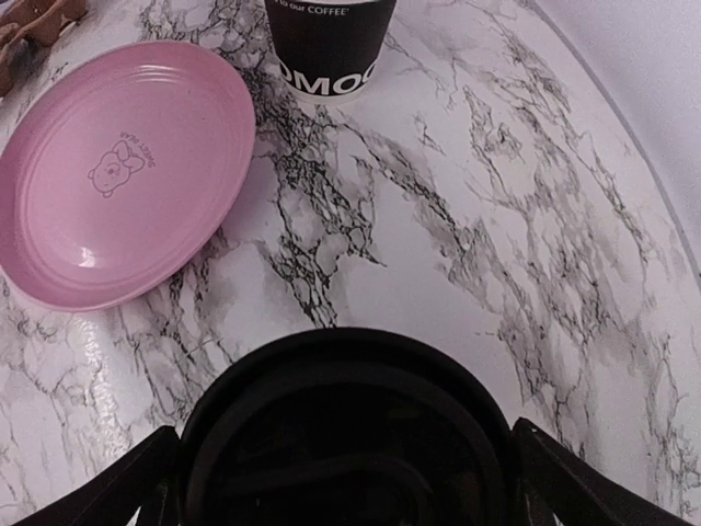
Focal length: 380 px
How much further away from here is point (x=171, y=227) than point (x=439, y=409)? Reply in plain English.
Estimated 12.0 cm.
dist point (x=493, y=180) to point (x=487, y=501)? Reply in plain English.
That's roughly 20.9 cm.
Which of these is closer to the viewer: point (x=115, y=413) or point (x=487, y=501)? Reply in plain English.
The nearer one is point (x=487, y=501).
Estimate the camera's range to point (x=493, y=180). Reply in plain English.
It's about 23.9 cm away.
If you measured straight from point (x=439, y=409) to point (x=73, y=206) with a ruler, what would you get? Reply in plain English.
It's about 24.5 cm.
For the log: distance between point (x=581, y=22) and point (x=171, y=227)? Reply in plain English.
They're about 44.4 cm apart.
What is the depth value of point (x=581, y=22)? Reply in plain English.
Estimated at 29.8 cm.
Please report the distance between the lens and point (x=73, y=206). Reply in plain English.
20.6 cm.
